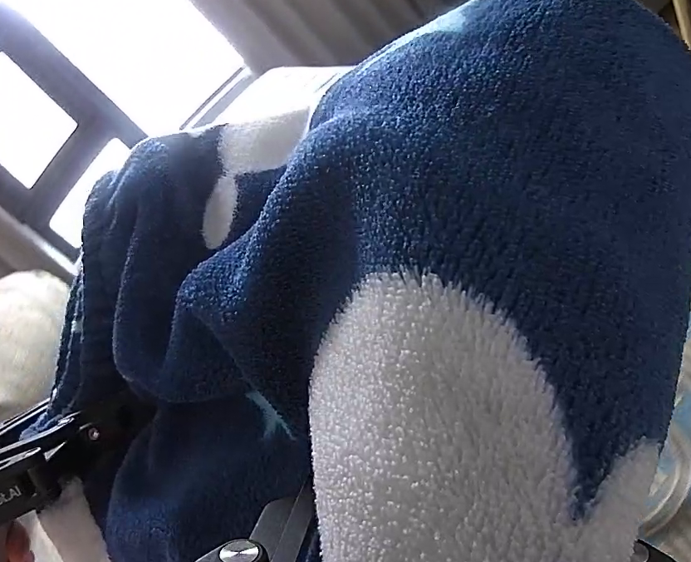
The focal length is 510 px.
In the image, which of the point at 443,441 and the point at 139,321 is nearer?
the point at 443,441

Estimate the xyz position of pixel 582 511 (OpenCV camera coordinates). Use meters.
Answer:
(0.032, 0.032, 0.061)

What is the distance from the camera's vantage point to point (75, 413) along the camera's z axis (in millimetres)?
213

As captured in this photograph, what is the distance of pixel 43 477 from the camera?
0.663 ft

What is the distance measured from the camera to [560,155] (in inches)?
3.08

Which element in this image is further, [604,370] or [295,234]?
[295,234]

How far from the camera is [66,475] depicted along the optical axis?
0.213 m

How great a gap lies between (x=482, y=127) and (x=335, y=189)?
1.13 inches

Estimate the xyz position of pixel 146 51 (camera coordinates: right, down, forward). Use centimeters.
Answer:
(-101.6, -112.3, 222.5)

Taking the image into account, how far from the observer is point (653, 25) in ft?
0.277

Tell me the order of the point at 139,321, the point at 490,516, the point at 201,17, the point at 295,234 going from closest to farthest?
the point at 490,516 < the point at 295,234 < the point at 139,321 < the point at 201,17

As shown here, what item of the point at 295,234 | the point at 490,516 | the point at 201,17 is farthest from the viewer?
the point at 201,17

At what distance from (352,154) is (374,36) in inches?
102.96

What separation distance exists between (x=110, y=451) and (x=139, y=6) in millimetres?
2538

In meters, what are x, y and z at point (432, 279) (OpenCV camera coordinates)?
(0.013, 0.000, 0.076)

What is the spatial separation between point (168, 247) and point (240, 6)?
2338 millimetres

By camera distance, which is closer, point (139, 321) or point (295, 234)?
point (295, 234)

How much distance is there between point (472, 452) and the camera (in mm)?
67

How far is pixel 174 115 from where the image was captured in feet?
7.926

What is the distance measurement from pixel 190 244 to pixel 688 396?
0.728ft

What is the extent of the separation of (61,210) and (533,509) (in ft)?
9.087

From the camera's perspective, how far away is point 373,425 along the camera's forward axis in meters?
0.074

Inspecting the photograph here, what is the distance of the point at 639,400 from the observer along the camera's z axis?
6.6 centimetres
